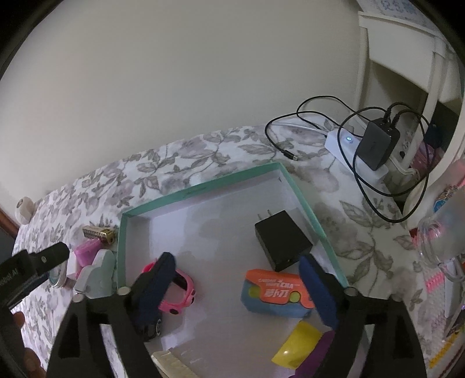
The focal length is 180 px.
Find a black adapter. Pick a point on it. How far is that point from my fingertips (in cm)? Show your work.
Where the fingertips would meet: pixel (237, 254), depth: about 12.9 cm
Black adapter: pixel (283, 242), depth: about 16.5 cm
Ahead = object depth - fingertip depth = 16.5 - 12.9 = 3.6 cm
Right of the fingertips: about 4.5 cm
Down from the fingertips: about -0.1 cm
Distance = sqrt(ahead^2 + right^2 + down^2) = sqrt(3.6^2 + 4.5^2 + (-0.1)^2) = 5.8 cm
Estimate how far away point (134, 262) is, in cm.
20.0
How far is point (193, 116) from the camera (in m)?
0.347
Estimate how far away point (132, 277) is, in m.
0.185
